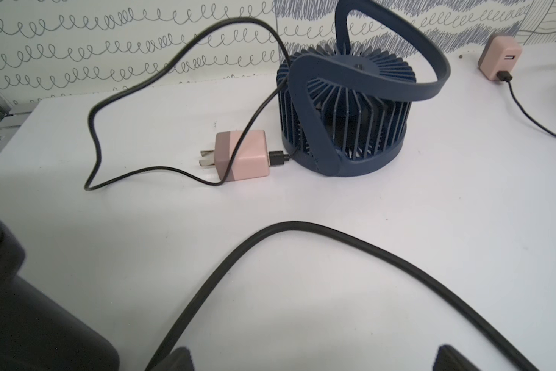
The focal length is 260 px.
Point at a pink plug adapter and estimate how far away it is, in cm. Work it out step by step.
Pixel: (502, 52)
Edges: (483, 50), (514, 64)
Size in pixels = sqrt((514 - 483)^2 + (64 - 50)^2) = 34 px
Physical size ≈ 4.5 cm
Depth = focal length * physical size / size in pixels = 260 * 4.5 / 34 = 34.4 cm
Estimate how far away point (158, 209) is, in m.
0.22
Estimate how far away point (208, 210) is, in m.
0.22
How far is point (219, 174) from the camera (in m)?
0.23
